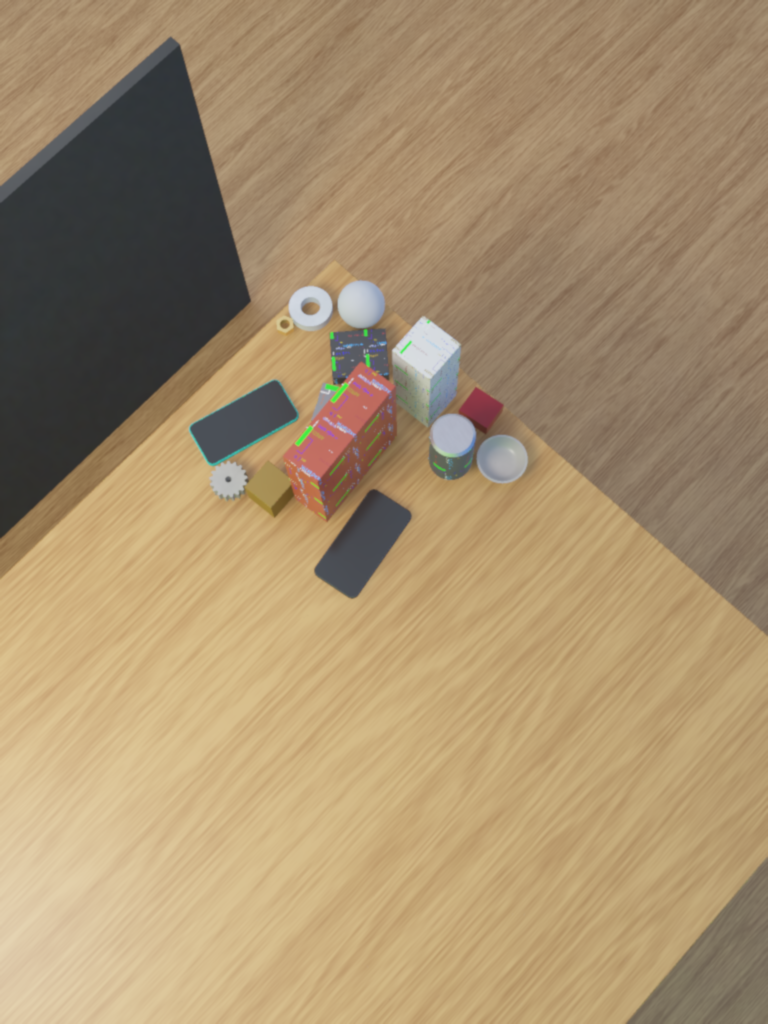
I want to know how far pixel (750,540) is from the camera. Report lengths in m. Answer in JSON. -> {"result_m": 2.57}
depth from camera for the gear at (226,486)
Report lengths in m. Answer in JSON. -> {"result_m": 1.94}
checking depth order, the box at (357,351) or pixel (378,1) nearer the camera? Answer in JSON. -> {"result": "box at (357,351)"}
Distance of pixel (345,465) from the lens (m)? Answer in JSON. -> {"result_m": 1.82}
farther from camera: pixel (175,398) than the ball at (361,304)? Answer in JSON. -> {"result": true}
Of the block at (270,489) and pixel (168,349), which lies nearer to the camera? Answer in JSON. -> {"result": "block at (270,489)"}
